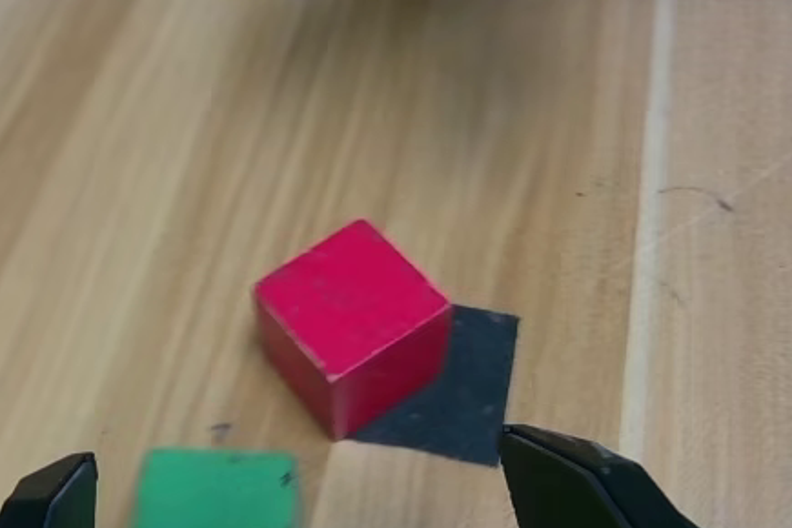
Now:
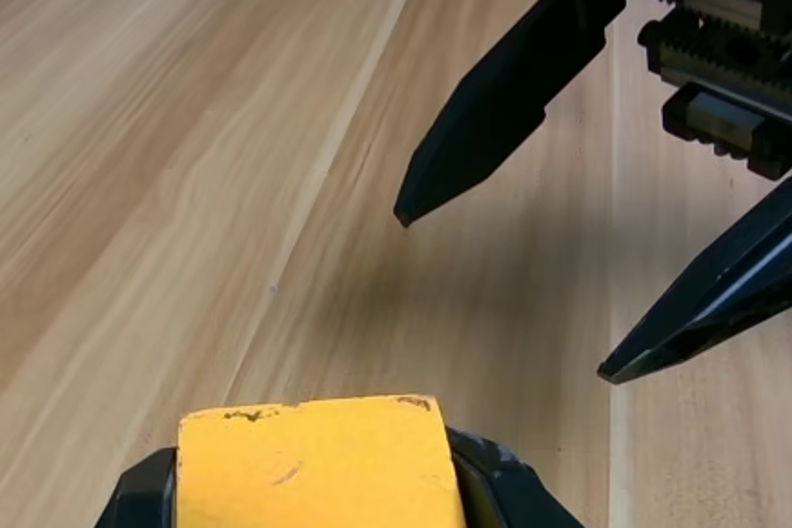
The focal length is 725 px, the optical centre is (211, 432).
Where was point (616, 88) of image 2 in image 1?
out of view
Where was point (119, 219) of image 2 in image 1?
out of view
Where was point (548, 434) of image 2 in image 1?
[603, 74]
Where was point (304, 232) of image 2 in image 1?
out of view
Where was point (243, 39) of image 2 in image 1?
out of view
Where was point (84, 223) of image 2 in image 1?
out of view
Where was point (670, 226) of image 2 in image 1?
out of view
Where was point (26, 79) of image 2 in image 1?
out of view
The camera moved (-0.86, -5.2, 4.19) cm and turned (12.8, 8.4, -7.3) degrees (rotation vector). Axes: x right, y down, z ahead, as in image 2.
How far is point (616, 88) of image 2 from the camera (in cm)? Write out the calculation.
Same point in image 1: out of view, so can't triangulate
Depth ≈ 41.0 cm
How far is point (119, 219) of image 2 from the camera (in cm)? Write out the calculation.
Same point in image 1: out of view, so can't triangulate
Depth ≈ 32.4 cm
